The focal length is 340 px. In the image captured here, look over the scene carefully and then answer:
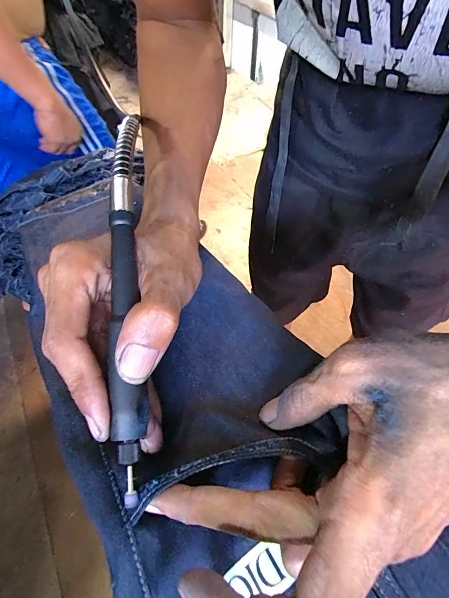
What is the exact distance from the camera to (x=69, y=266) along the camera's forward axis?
17.3cm

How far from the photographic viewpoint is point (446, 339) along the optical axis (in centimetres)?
14.2

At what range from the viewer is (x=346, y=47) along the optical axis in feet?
0.840

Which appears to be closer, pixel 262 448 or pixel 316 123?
pixel 262 448

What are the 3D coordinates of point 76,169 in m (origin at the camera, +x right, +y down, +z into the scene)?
(-0.272, -0.239, 0.631)

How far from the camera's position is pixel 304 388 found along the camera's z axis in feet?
0.556

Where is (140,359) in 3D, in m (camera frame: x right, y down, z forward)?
(-0.039, 0.028, 0.160)

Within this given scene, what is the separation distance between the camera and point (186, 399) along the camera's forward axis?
21.2 centimetres

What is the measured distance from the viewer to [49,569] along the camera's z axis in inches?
35.45

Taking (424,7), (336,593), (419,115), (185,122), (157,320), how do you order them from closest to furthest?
1. (336,593)
2. (157,320)
3. (424,7)
4. (185,122)
5. (419,115)

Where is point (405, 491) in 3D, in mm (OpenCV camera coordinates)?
(62, 66, 117)

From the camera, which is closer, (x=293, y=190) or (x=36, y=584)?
(x=293, y=190)

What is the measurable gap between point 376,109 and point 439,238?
20.0 centimetres

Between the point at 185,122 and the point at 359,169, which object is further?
the point at 359,169

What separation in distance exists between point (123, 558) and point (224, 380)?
4.02 inches

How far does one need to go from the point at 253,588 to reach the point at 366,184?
0.413 m

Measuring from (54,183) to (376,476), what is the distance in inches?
25.34

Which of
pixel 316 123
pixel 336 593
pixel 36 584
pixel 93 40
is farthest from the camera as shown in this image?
pixel 93 40

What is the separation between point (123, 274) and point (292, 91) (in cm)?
33.0

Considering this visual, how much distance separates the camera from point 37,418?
1.212 metres

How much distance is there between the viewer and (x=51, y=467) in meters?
1.111

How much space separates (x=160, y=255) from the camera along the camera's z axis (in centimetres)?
19.4

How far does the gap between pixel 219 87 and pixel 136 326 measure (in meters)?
0.270
